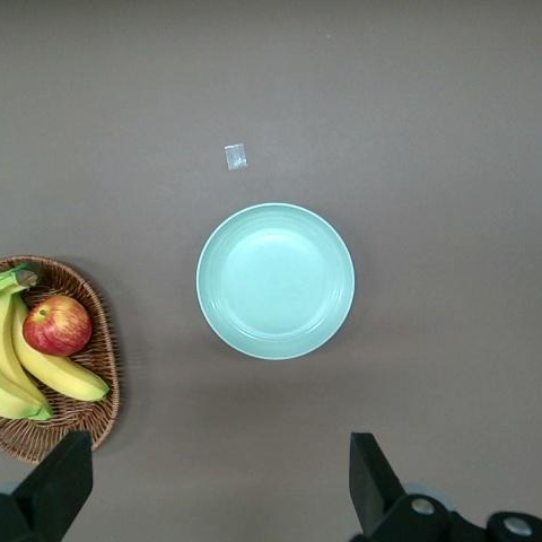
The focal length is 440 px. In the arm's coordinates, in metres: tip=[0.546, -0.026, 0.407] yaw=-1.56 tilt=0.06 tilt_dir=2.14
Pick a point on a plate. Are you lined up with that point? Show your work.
Plate: at (274, 273)
Spot straight below the gripper: (258, 285)
Gap right in the image ~ 0.021 m
Gap up in the image ~ 0.015 m
Image right, in the arm's axes = (cos(yaw), sin(yaw)) = (cos(-1.56), sin(-1.56)) = (0.011, -1.000)
Image up, in the arm's axes = (-sin(yaw), cos(yaw)) = (1.000, 0.011)
Move = gap right * image right + gap up * image up = 0.021 * (0.011, -1.000) + 0.015 * (1.000, 0.011) = (0.015, -0.021) m
New position = tip + move = (0.546, -0.026) + (0.015, -0.021) = (0.561, -0.047) m
Length of the move = sqrt(0.015**2 + (-0.021)**2) = 0.026 m
Lined up (within 0.02 m)? 0.026 >= 0.02, so no
